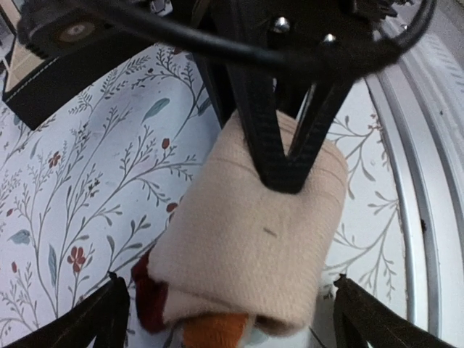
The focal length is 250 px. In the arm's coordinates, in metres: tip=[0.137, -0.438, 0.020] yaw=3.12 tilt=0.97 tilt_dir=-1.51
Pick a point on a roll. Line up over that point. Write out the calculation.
Roll: at (246, 246)
Spot straight below the gripper: (230, 295)
Gap right in the picture ≈ 0.009 m
Gap up in the picture ≈ 0.014 m
Picture right, in the arm's axes = (cos(yaw), sin(yaw)) = (cos(3.12), sin(3.12)) = (-1.000, 0.022)
Picture up, in the arm's axes = (-sin(yaw), cos(yaw)) = (-0.022, -1.000)
Move = gap right × picture right + gap up × picture up = 0.009 × (-1.000, 0.022) + 0.014 × (-0.022, -1.000) = (-0.009, -0.014) m
New position = tip + move = (0.137, -0.438) + (-0.009, -0.014) = (0.128, -0.452) m
Distance to move = √((-0.009)² + (-0.014)²) = 0.017 m
Lined up already (within 0.02 m)? 0.017 < 0.02, so yes
